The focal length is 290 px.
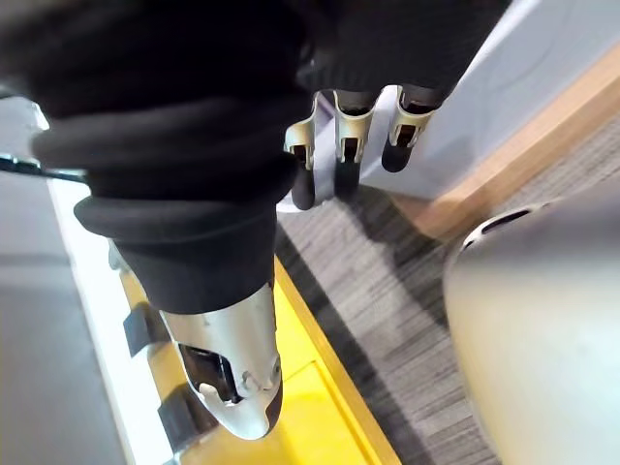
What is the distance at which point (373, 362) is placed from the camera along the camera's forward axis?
622mm

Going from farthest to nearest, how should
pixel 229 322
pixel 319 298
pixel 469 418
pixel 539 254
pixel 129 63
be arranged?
pixel 319 298
pixel 469 418
pixel 539 254
pixel 229 322
pixel 129 63

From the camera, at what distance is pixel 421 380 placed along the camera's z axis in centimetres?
57.0

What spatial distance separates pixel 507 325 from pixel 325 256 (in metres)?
0.623

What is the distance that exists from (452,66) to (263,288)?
68 millimetres

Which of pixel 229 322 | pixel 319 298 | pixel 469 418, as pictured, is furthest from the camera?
pixel 319 298

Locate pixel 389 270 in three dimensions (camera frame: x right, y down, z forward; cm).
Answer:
(18.5, 5.9, 62.0)

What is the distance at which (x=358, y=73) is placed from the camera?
6.5 cm

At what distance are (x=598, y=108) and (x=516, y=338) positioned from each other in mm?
478

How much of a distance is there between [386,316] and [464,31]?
0.607 metres

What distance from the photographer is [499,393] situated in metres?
0.076

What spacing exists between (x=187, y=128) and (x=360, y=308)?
2.105ft

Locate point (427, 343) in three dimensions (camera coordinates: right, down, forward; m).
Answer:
(0.243, 0.195, 0.571)

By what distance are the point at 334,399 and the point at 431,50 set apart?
0.500 metres

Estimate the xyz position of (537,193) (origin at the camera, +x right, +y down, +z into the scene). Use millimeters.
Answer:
(402, -84, 504)

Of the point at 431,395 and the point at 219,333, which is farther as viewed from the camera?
the point at 431,395

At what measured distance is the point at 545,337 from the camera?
70mm

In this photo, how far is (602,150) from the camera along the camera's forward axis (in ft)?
1.519

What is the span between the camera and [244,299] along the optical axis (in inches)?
2.46

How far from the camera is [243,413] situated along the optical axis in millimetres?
76

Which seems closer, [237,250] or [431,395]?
[237,250]

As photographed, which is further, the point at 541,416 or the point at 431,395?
the point at 431,395

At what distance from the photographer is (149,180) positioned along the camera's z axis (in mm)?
47
